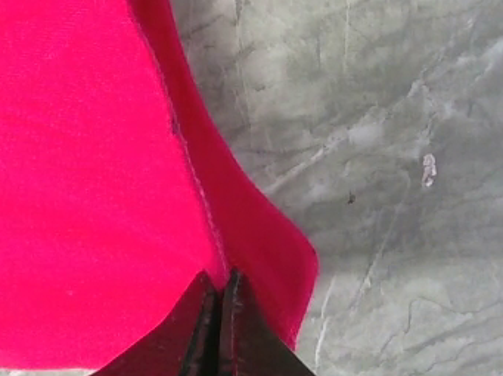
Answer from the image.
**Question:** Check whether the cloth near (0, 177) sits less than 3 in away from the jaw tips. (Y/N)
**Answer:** Y.

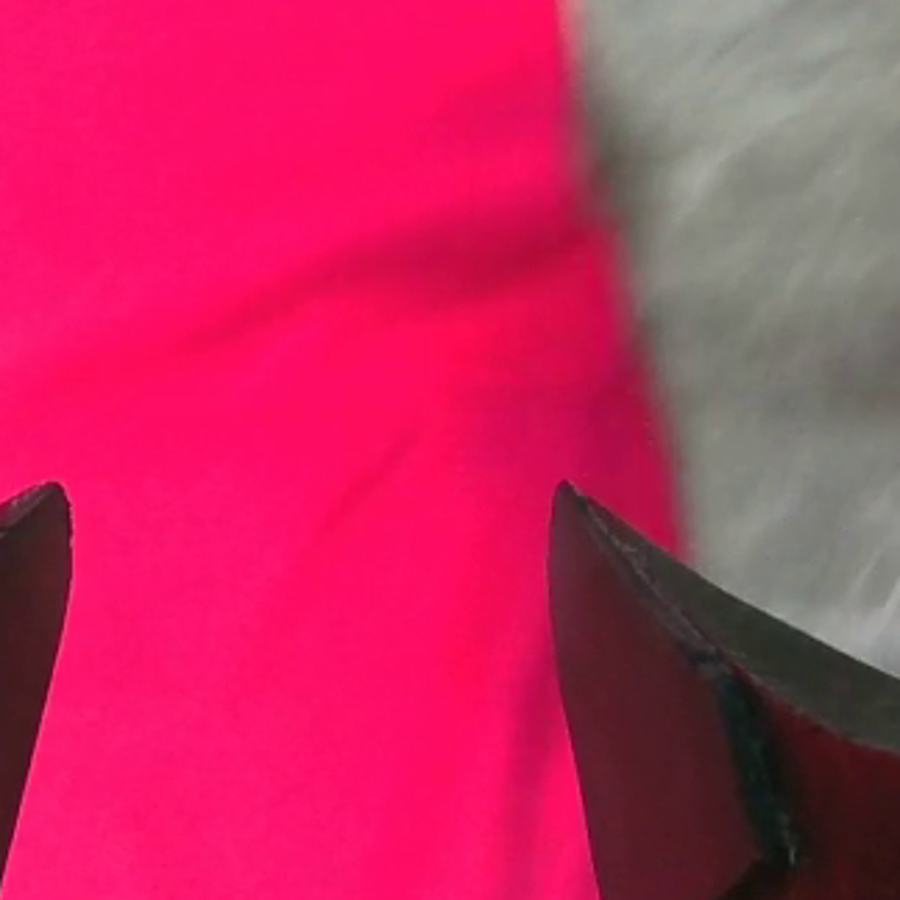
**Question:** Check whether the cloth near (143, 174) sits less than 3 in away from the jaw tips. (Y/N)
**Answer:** N.

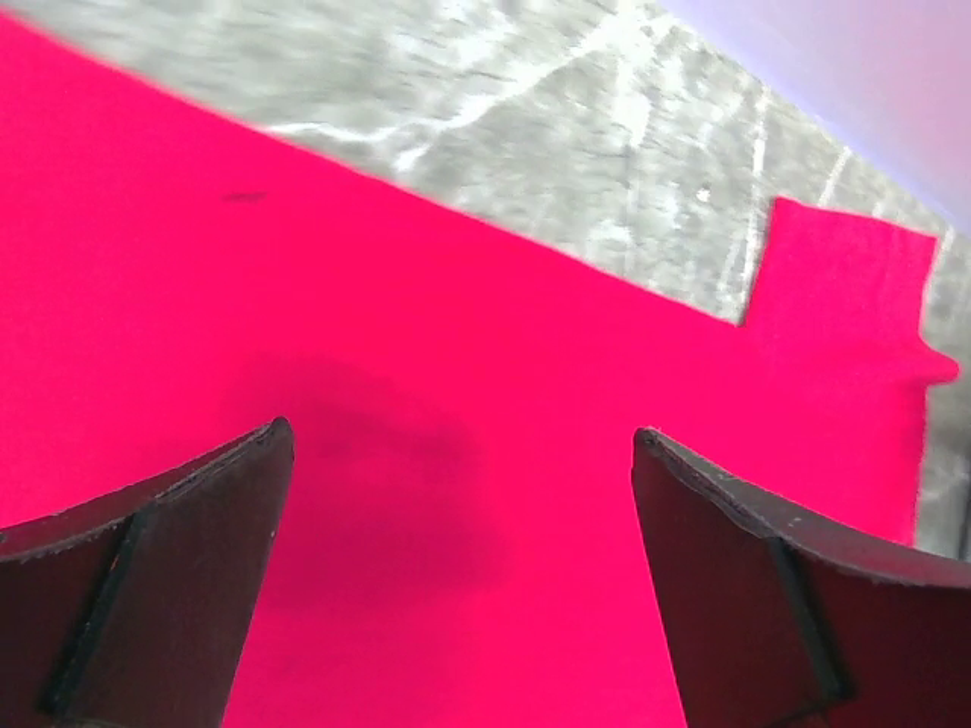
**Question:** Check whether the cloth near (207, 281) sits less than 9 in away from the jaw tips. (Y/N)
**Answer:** Y.

